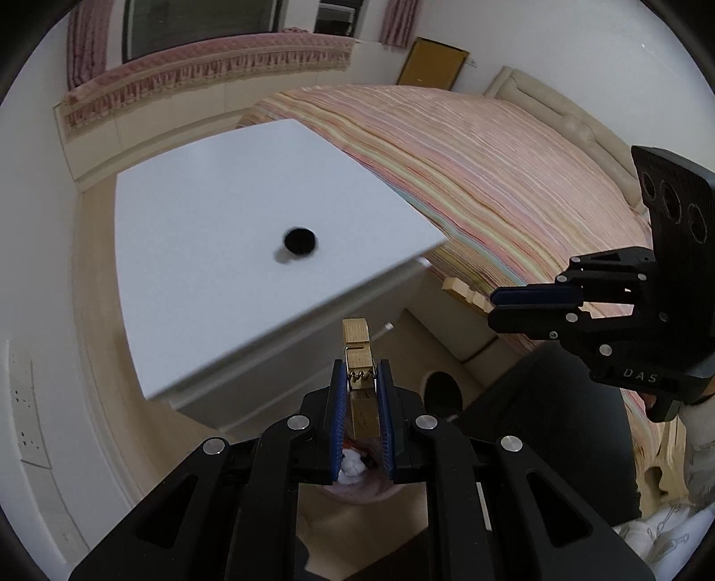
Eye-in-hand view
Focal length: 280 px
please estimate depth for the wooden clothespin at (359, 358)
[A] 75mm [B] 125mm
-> B
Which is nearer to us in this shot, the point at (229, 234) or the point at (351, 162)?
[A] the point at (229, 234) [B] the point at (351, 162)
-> A
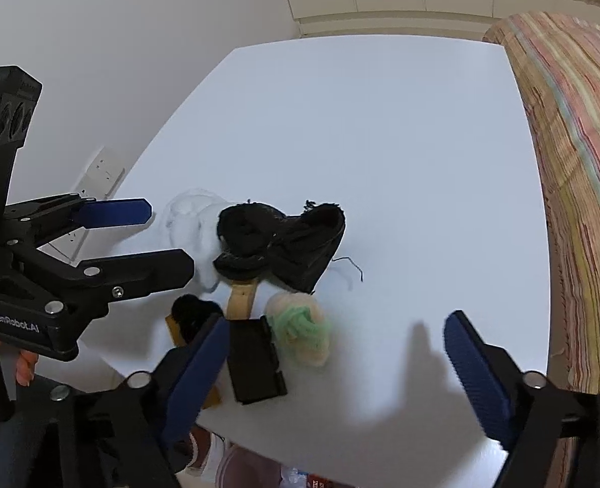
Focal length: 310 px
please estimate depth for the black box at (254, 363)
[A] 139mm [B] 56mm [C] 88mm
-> A
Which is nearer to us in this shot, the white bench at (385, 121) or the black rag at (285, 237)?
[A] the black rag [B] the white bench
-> A
